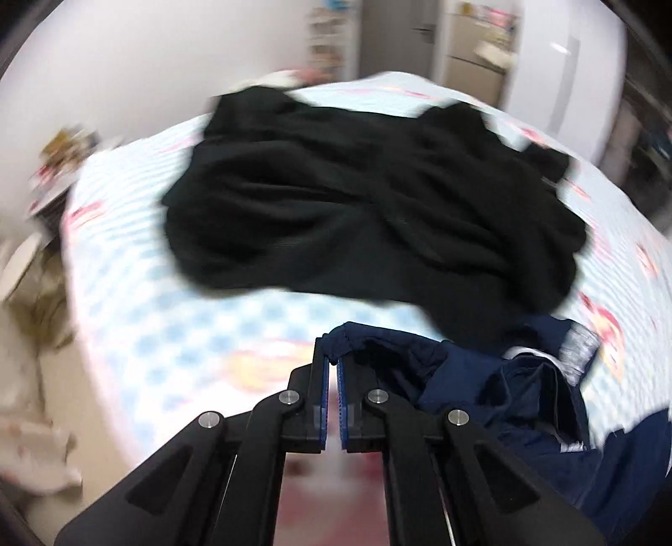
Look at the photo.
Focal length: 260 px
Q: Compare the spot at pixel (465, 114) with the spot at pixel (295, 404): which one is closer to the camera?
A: The spot at pixel (295, 404)
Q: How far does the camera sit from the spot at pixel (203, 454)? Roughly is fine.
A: Roughly 5 centimeters
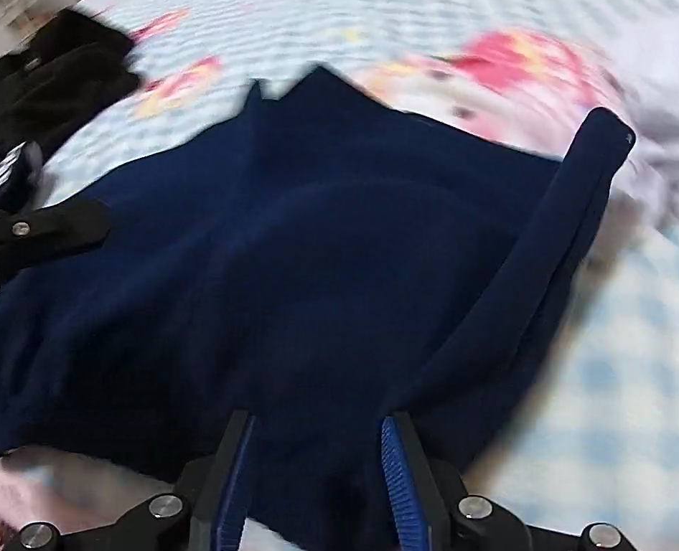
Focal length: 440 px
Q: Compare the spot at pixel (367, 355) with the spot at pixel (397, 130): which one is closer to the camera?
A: The spot at pixel (367, 355)
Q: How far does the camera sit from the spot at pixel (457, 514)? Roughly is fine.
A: Roughly 7 centimeters
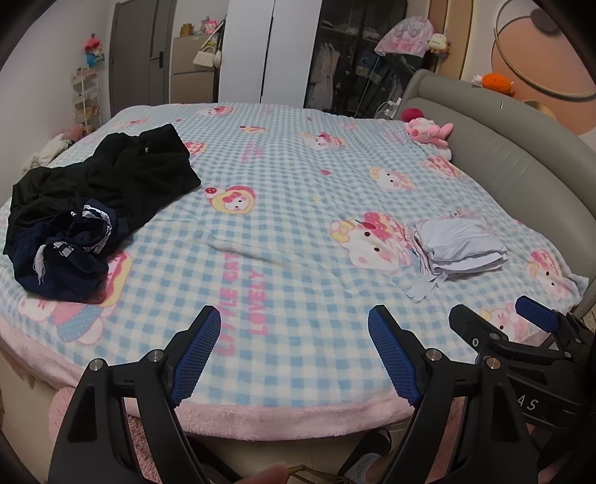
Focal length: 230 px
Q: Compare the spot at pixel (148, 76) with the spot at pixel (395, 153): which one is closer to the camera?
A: The spot at pixel (395, 153)
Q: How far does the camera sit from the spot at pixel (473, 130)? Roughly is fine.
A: Roughly 69 centimeters
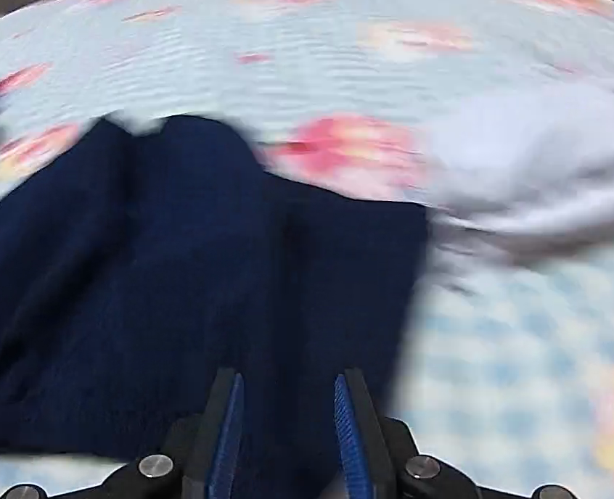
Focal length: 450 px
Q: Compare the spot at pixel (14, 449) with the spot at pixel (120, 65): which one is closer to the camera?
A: The spot at pixel (14, 449)
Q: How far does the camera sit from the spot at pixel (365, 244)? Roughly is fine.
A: Roughly 24 centimeters
